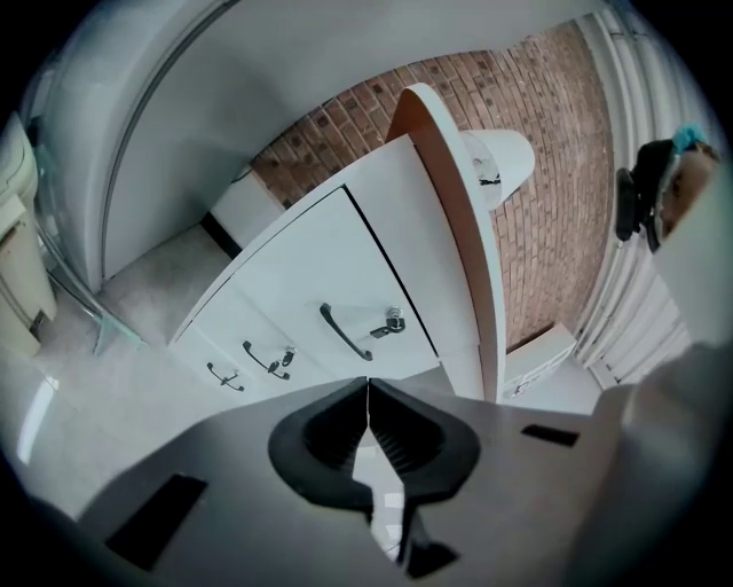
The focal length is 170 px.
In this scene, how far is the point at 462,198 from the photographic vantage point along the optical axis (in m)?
0.123

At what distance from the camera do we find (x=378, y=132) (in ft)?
1.679

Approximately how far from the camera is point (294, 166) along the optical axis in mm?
562

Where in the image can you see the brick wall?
(550,173)

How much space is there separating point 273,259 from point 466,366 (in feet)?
1.370

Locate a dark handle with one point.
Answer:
(345, 334)

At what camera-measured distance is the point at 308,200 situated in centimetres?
15.5

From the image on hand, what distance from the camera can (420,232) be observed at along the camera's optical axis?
0.605ft

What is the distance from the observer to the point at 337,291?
0.661 ft

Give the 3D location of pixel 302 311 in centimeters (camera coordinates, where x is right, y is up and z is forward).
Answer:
(-8.5, -2.7, 21.7)

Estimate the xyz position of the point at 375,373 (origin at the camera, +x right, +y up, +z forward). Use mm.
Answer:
(12, -147, 291)

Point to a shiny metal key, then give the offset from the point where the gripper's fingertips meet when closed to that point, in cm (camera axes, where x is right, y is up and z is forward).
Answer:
(392, 325), offset (2.1, 1.3, 9.1)

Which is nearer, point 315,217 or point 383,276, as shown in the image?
point 315,217

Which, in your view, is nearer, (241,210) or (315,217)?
(315,217)

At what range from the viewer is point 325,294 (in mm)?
203

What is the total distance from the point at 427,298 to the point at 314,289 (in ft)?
0.485

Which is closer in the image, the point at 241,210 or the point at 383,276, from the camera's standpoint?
the point at 383,276

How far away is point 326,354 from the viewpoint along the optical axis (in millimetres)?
264

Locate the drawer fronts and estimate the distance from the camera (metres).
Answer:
[310, 288], 0.199 metres

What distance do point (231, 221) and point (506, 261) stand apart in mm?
1447

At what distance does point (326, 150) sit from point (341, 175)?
0.585m
